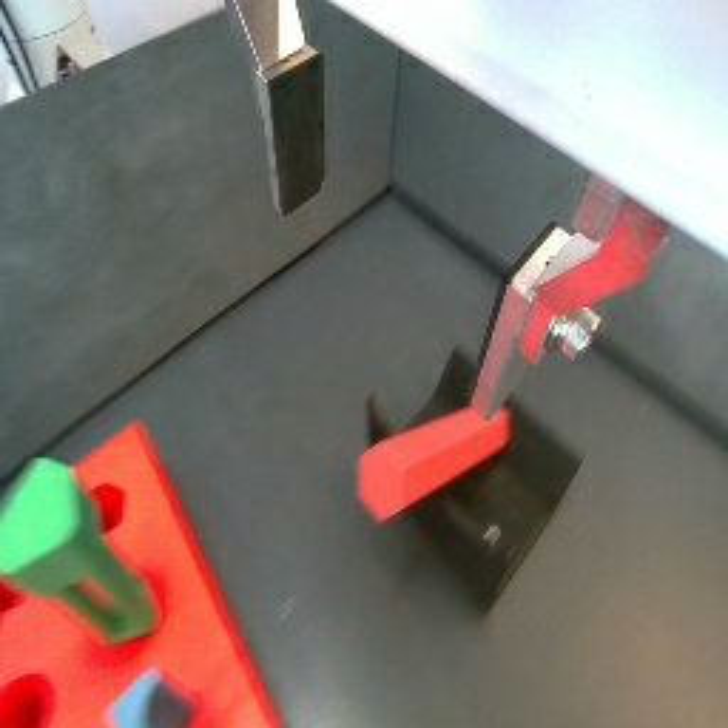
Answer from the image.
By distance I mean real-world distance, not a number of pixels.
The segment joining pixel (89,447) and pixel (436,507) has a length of 31 centimeters.
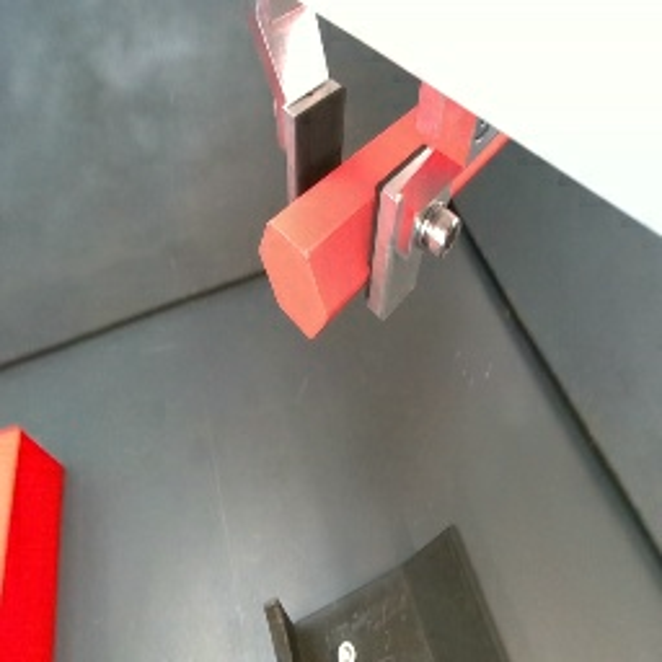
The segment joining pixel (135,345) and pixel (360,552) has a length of 22 centimeters.
